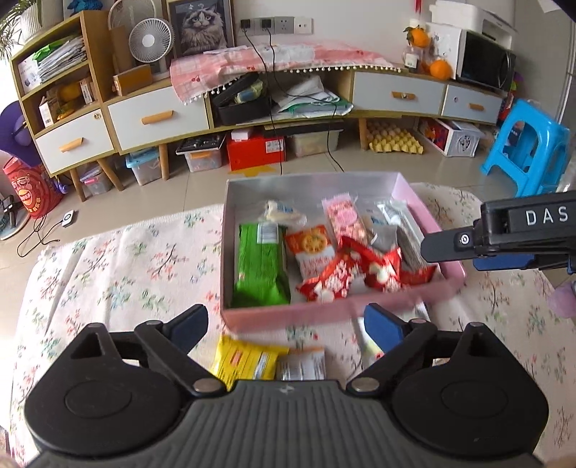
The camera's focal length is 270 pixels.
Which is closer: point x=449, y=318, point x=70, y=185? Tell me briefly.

Point x=449, y=318, by the look of it.

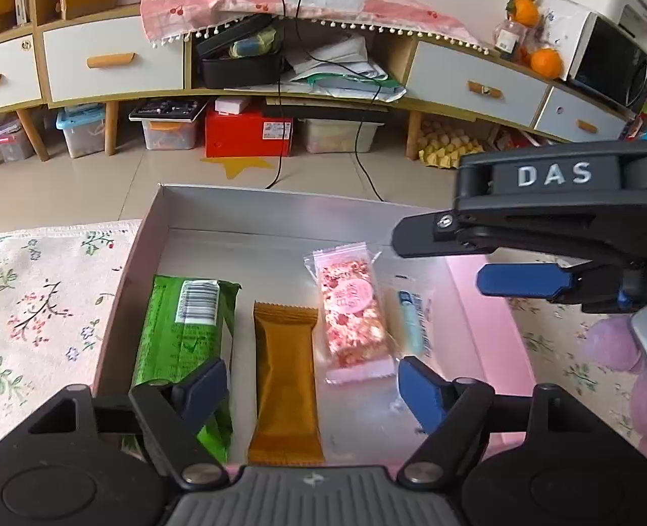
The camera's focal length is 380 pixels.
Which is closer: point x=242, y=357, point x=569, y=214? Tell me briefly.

Point x=569, y=214, by the look of it.

